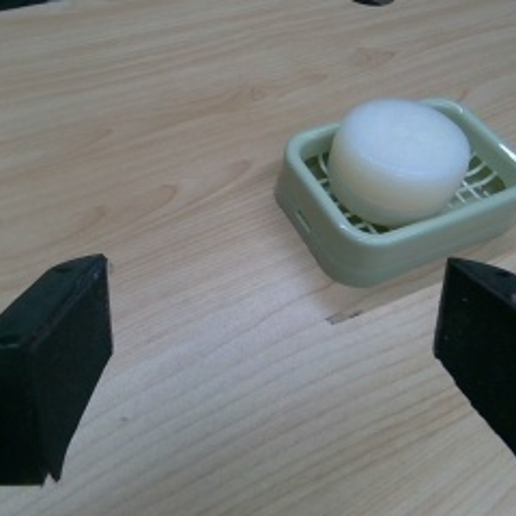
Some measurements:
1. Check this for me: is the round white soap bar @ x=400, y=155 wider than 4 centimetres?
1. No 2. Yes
2
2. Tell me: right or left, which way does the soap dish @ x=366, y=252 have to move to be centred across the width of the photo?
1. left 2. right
1
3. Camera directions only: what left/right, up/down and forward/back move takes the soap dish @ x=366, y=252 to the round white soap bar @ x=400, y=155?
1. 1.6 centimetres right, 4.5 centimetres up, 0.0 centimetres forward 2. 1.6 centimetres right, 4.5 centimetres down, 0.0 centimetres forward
1
